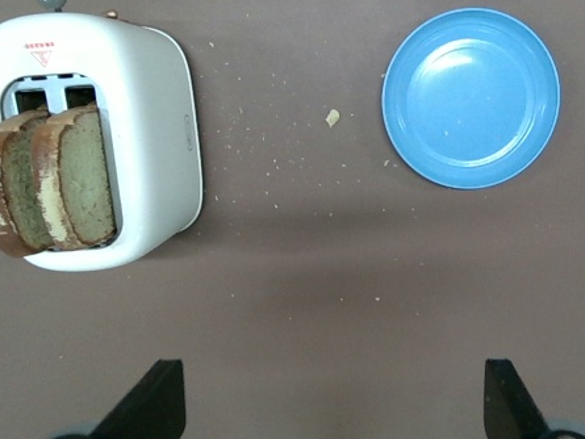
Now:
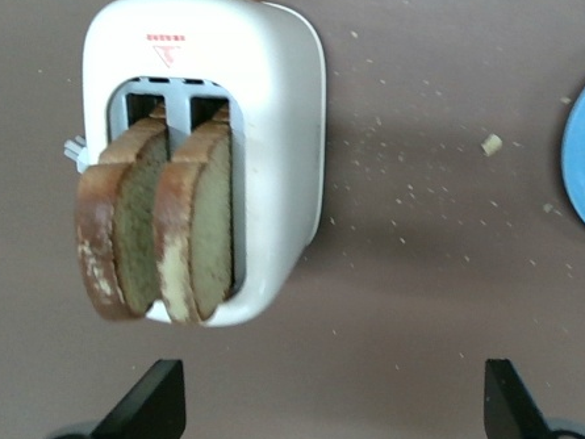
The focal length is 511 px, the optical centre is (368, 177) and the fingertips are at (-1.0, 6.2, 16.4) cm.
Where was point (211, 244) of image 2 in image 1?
[86, 190]
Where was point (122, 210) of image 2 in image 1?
[10, 164]
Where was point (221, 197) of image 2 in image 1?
[93, 157]
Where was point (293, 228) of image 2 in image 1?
[164, 186]
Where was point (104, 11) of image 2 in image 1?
out of view
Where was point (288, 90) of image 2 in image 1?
[141, 76]
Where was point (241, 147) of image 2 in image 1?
[107, 121]
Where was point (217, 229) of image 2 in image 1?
[92, 180]
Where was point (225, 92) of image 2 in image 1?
[90, 81]
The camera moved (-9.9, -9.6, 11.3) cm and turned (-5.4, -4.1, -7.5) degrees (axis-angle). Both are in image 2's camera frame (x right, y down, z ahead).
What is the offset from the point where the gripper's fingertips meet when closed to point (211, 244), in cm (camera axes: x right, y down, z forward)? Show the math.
Match in image 1: (86, 190)
Lens distortion: small
Corrected for the turn = (86, 190) rotated by (5.4, 4.1, 7.5) degrees = (134, 109)
Disparity in y = 109 - 244 = -135 px
Pixels from centre = 109 - 177 = -68 px
Depth = (focal length × move down - pixels from centre × move ahead) / disparity = (511 × (-9.6) - (-68) × 11.3) / (-135) = (-4905.6 - (-768.4)) / (-135) = -4137.2 / (-135) = 30.6 cm
Right of the camera = (x - centre x) × depth / focal length = (211 - 368) × 30.6 / 511 = -9.4 cm
Down from the camera = (y - centre y) × depth / focal length = (244 - 177) × 30.6 / 511 = 4.0 cm
Offset = (right, down, depth) - fingertips = (-9.4, 4.0, 30.6) - (-1.0, 6.2, 16.4) = (-8.4, -2.2, 14.2) cm
Between the fingers? no
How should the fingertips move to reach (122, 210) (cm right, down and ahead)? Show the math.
Match in image 1: (10, 164)
Lens distortion: small
Corrected for the turn = (10, 164) rotated by (5.4, 4.1, 7.5) degrees = (66, 75)
Disparity in y = 75 - 210 = -135 px
Pixels from centre = 75 - 177 = -102 px
Depth = (focal length × move down - pixels from centre × move ahead) / disparity = (511 × (-9.6) - (-102) × 11.3) / (-135) = (-4905.6 - (-1152.6)) / (-135) = -3753 / (-135) = 27.8 cm
Right of the camera = (x - centre x) × depth / focal length = (122 - 368) × 27.8 / 511 = -13.4 cm
Down from the camera = (y - centre y) × depth / focal length = (210 - 177) × 27.8 / 511 = 1.8 cm
Offset = (right, down, depth) - fingertips = (-13.4, 1.8, 27.8) - (-1.0, 6.2, 16.4) = (-12.4, -4.4, 11.4) cm
Between the fingers? no
